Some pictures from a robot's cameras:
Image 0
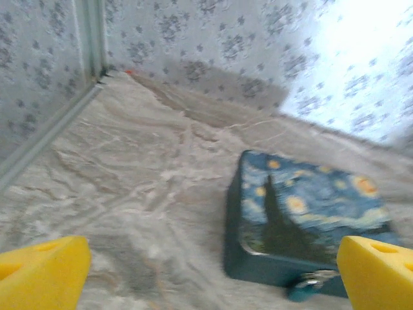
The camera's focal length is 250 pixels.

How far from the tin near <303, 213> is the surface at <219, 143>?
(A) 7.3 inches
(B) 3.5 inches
(A) 7.3 inches
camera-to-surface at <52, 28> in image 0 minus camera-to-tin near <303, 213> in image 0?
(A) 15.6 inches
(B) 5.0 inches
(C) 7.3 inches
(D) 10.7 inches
(B) 5.0 inches
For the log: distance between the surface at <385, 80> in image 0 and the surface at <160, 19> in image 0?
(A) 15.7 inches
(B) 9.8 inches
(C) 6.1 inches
(A) 15.7 inches
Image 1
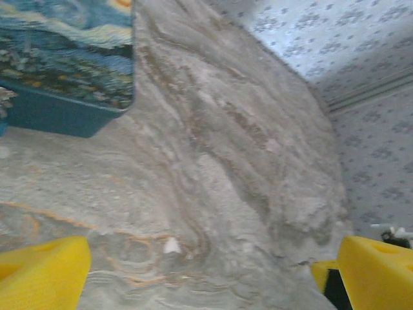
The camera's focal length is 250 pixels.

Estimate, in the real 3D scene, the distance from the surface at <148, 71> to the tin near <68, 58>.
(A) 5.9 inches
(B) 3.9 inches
(A) 5.9 inches
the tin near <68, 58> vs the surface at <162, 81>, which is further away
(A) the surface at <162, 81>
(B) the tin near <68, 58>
(A) the surface at <162, 81>
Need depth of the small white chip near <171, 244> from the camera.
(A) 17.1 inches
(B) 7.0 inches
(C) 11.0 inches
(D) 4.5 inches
(C) 11.0 inches
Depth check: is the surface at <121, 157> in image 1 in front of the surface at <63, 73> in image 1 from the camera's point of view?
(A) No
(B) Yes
(A) No
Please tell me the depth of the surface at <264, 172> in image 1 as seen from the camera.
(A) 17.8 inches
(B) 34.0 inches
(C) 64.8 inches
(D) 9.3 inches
(A) 17.8 inches
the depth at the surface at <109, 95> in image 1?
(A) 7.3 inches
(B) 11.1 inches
(A) 7.3 inches
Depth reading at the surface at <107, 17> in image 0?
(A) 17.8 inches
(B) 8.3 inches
(A) 17.8 inches
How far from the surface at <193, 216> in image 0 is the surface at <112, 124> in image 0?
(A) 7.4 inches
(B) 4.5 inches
(A) 7.4 inches
